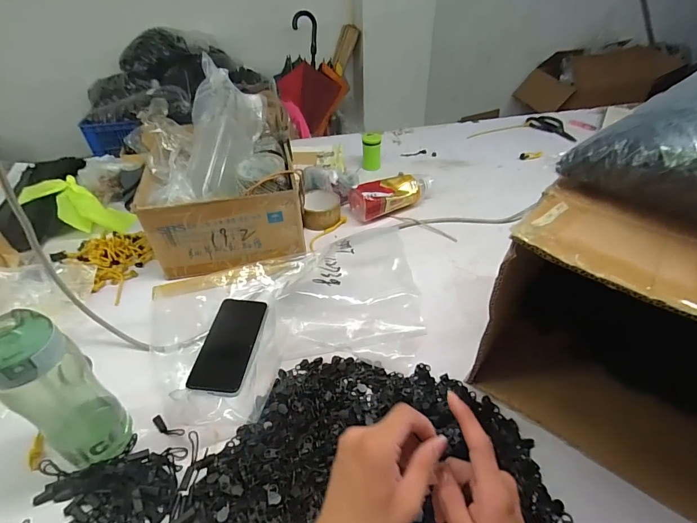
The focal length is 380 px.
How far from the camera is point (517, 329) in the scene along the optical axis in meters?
0.600

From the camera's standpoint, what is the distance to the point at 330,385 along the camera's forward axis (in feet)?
1.629

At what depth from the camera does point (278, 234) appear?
664 millimetres

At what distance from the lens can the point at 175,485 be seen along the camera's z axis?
1.363ft

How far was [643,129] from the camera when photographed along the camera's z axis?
0.359m

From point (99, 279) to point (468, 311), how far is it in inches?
25.22

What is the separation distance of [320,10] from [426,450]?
7.833 feet

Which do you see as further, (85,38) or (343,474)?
(85,38)

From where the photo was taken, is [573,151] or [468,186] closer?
[573,151]

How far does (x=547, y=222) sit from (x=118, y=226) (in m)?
0.814

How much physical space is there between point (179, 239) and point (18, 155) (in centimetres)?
209.9

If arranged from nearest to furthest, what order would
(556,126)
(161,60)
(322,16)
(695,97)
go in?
(695,97) < (556,126) < (161,60) < (322,16)

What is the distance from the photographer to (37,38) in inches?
75.83

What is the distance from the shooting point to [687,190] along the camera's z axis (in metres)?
0.337

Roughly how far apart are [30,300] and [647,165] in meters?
0.818

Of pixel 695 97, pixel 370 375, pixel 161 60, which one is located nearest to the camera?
pixel 695 97

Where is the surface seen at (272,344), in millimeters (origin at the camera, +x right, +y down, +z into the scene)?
(-104, 114, 517)

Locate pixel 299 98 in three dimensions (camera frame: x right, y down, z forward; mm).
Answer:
(-257, -851, 1975)

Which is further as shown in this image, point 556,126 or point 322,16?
point 322,16

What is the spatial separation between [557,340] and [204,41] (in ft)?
6.985

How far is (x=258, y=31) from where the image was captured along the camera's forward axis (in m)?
2.469

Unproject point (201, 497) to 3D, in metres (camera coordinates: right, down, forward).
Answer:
(-0.157, 0.252, 0.405)

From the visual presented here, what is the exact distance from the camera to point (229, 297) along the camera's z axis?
2.067 feet
